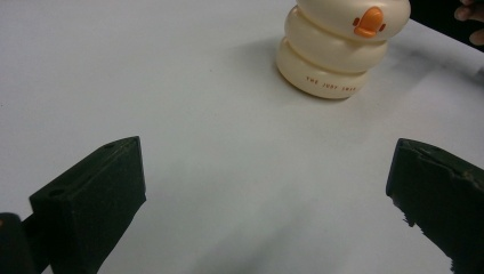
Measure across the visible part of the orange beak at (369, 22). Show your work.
Actual size ≈ 1.7 cm
Edge pixels: (361, 17), (379, 28)
Size in the image = √((379 - 361)² + (28 - 17)²) = 21 px
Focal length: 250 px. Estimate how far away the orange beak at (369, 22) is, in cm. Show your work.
Depth = focal length · actual size / size in the image = 250 · 1.7 / 21 = 20.2 cm
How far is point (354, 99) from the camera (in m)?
0.272
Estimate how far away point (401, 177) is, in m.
0.077
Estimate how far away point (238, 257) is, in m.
0.143
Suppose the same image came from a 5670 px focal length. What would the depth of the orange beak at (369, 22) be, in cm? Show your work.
Depth = focal length · actual size / size in the image = 5670 · 1.7 / 21 = 459.0 cm
